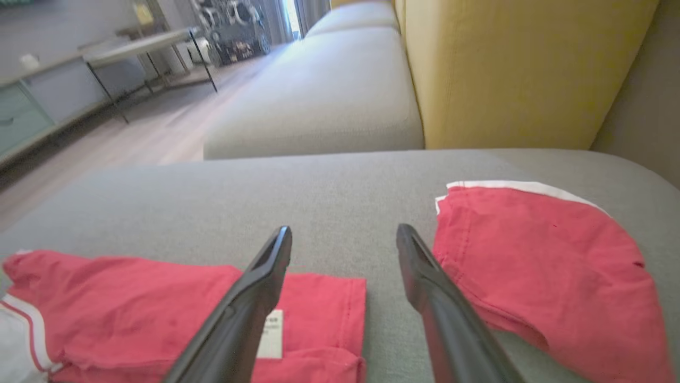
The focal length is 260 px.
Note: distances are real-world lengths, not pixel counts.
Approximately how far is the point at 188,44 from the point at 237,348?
13.130 feet

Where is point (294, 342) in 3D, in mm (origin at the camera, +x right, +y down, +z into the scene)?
(-34, 96, 192)

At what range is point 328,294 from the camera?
22.2 centimetres

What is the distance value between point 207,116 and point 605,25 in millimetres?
1966

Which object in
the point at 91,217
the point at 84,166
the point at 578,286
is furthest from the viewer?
the point at 84,166

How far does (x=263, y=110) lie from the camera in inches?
26.66

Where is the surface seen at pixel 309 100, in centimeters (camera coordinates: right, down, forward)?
(-7.9, -29.1, 67.6)

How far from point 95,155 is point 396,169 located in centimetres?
209.6

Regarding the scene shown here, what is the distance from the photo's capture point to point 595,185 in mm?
308

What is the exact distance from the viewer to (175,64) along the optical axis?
2.78 m

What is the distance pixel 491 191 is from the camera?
261mm

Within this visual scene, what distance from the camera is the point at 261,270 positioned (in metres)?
0.08

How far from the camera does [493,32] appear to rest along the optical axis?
0.39 meters

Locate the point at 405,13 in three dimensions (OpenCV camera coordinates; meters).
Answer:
(0.317, -0.978, 1.263)

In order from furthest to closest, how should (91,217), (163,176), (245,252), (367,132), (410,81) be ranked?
(410,81) → (367,132) → (163,176) → (91,217) → (245,252)

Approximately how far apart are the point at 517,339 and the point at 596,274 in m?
0.08

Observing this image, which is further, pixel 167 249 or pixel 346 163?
pixel 346 163

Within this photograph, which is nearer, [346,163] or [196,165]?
[346,163]

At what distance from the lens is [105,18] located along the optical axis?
2245 millimetres

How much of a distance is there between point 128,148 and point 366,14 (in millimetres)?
1776

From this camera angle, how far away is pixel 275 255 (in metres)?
0.09

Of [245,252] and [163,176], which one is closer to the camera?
[245,252]
